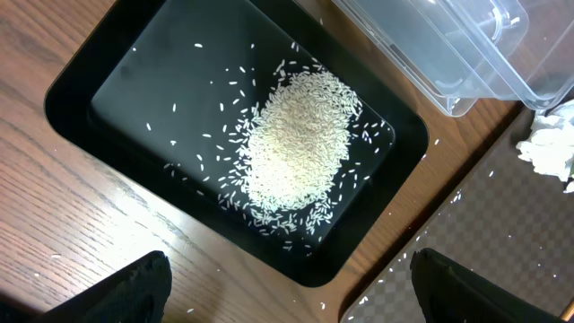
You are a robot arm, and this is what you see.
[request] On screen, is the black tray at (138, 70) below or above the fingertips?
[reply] above
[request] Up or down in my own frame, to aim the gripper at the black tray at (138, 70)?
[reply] up
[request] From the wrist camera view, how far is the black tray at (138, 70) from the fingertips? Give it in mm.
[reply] 227 mm
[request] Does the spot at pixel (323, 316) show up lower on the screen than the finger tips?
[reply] yes
